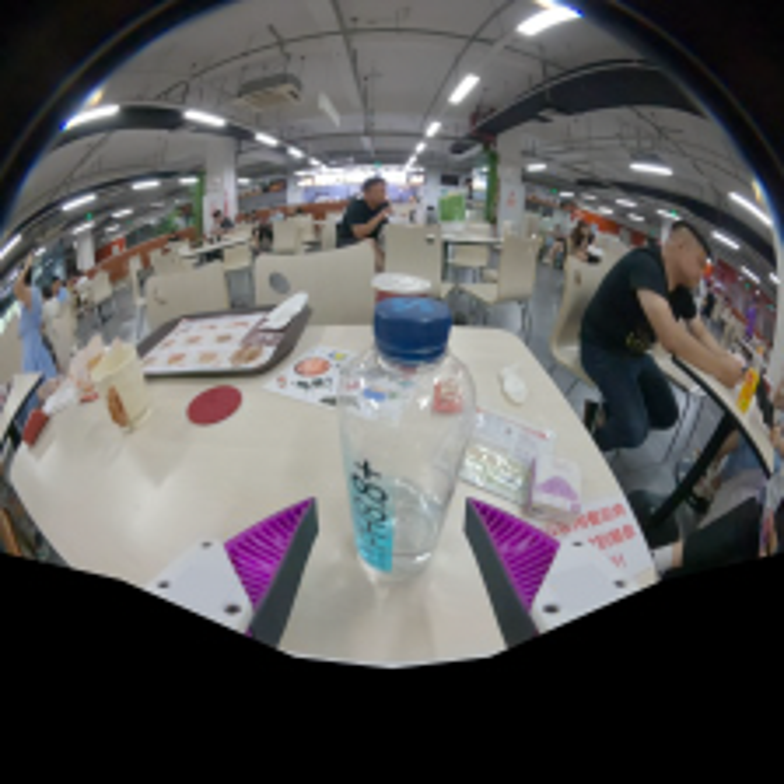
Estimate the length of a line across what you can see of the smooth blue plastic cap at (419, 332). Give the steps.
Actual size ≈ 2.9 cm
Opposite edges: (376, 332), (449, 332)
Size in the image = 449 − 376 = 73 px
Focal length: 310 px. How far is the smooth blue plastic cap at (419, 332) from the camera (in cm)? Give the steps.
Depth = focal length × actual size ÷ size in the image = 310 × 2.9 ÷ 73 = 12.3 cm
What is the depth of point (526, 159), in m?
5.16
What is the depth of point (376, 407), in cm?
12.4
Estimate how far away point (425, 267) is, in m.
1.66
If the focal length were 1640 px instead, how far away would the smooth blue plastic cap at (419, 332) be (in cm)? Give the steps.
Depth = focal length × actual size ÷ size in the image = 1640 × 2.9 ÷ 73 = 65.2 cm
